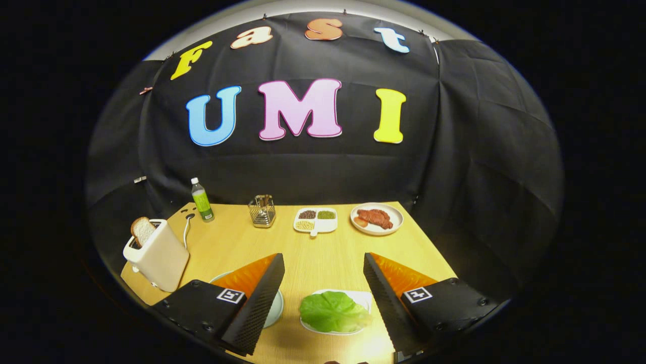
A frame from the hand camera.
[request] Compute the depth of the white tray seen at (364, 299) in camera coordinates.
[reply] 28.5 cm
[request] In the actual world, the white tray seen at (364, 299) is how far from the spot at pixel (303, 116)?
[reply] 75.6 cm
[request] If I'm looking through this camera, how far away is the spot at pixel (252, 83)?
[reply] 54.2 cm
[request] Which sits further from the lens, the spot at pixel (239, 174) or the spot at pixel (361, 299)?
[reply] the spot at pixel (239, 174)
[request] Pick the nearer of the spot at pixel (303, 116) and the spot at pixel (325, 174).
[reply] the spot at pixel (303, 116)
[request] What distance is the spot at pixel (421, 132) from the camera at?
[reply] 72.6 cm
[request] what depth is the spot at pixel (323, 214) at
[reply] 64.5 cm
